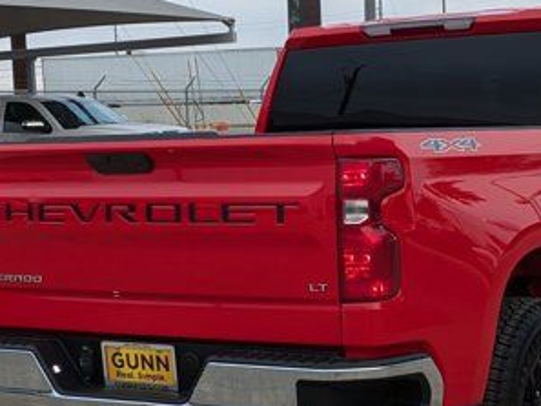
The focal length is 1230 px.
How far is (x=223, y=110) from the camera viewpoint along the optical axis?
164 feet

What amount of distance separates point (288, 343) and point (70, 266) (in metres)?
0.94

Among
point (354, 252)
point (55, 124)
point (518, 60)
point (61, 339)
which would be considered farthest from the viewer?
point (55, 124)

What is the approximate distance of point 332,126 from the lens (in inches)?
231

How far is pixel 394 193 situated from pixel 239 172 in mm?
524

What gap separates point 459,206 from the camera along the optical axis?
407 cm

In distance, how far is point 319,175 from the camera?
3873mm

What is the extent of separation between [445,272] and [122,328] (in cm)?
116

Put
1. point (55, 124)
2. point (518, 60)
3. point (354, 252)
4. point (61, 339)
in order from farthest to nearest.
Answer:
point (55, 124), point (518, 60), point (61, 339), point (354, 252)

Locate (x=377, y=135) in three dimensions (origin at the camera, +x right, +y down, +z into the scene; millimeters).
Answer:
(337, -211, 3879)

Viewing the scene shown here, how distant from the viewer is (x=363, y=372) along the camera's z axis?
12.4ft

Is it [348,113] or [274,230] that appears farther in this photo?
[348,113]

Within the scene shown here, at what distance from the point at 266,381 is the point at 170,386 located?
477 millimetres

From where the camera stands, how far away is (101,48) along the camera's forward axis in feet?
80.0

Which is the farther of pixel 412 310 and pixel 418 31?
pixel 418 31

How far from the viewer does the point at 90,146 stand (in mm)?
4367

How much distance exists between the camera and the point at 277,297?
3.98 meters

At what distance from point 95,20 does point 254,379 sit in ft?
72.4

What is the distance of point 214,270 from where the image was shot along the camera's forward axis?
411cm

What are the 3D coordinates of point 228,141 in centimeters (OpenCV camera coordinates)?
(-14, -20, 404)

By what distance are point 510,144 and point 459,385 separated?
90 cm

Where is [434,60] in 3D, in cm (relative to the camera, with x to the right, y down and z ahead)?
(74, -64, 561)

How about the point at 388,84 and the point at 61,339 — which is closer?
the point at 61,339
